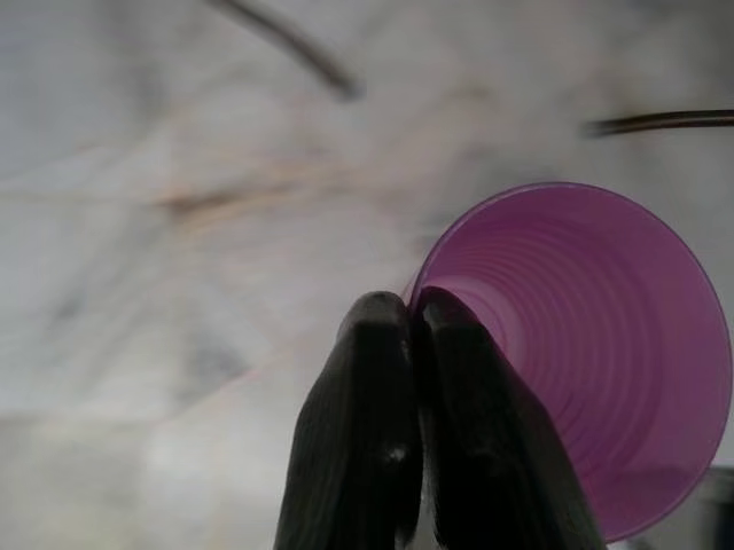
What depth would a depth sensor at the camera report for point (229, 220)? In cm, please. 72.8
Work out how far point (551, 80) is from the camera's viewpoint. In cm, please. 78.7
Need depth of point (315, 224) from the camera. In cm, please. 73.1
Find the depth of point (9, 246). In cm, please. 74.0
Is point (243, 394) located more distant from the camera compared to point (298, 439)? yes
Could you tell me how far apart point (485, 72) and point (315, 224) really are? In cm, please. 38.8
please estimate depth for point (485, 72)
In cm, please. 78.2
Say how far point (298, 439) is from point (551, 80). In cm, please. 86.7
